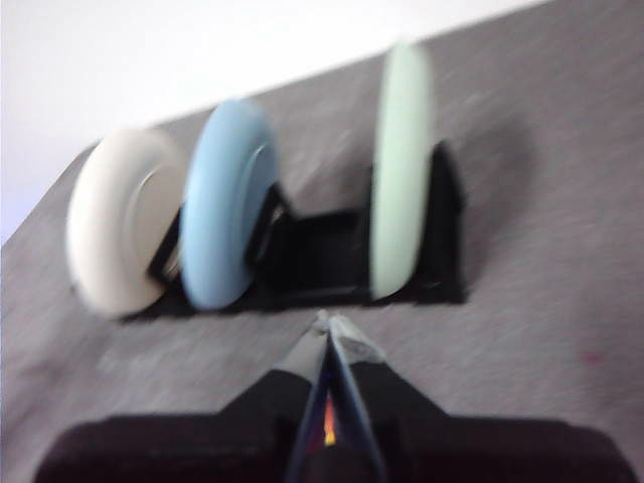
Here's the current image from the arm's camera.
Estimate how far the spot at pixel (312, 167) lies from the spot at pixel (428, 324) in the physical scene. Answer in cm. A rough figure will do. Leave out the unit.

29

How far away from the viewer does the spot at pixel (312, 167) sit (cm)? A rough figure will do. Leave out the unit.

59

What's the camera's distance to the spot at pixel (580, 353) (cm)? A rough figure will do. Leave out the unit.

31

